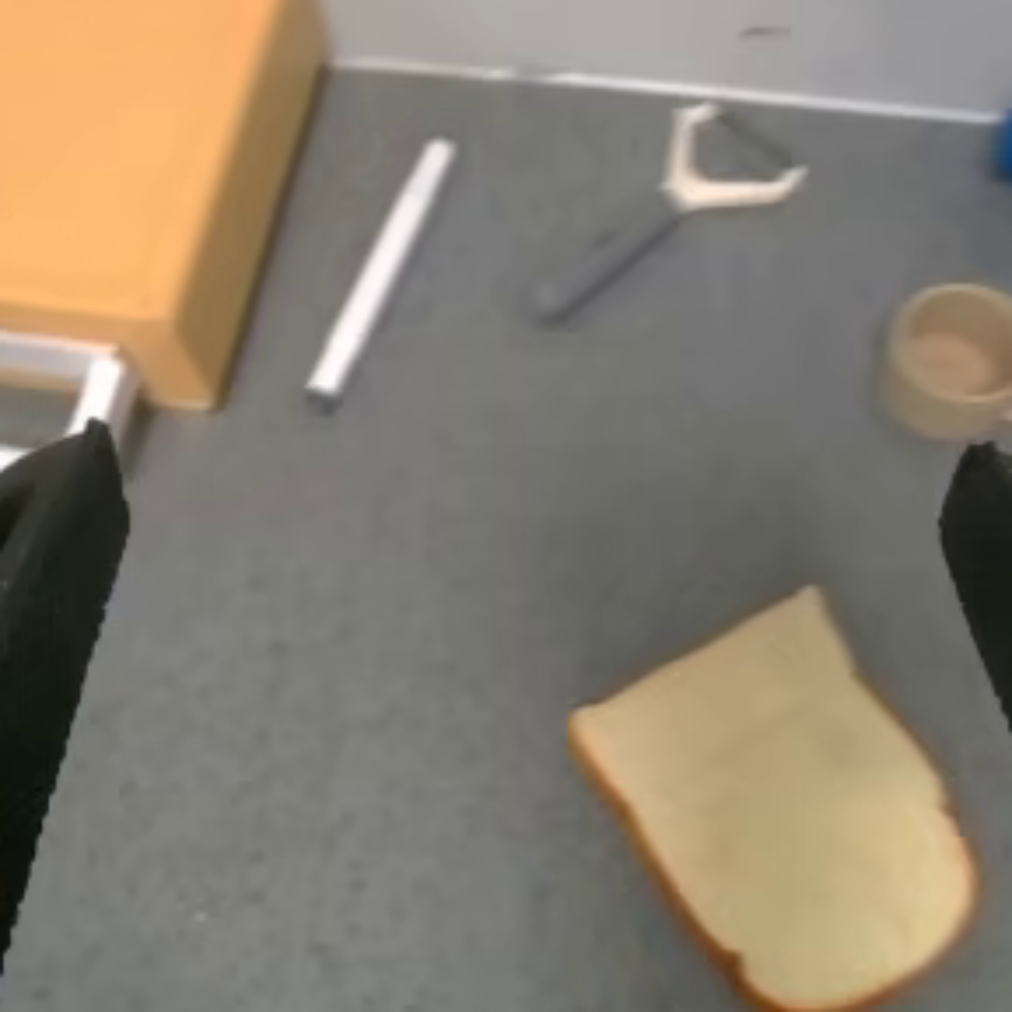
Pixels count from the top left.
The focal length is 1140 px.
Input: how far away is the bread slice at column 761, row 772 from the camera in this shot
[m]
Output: 0.404 m
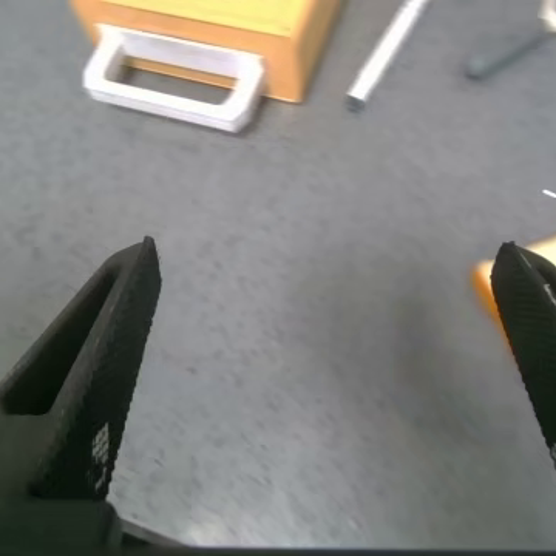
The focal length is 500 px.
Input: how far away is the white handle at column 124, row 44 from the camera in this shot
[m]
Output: 0.431 m
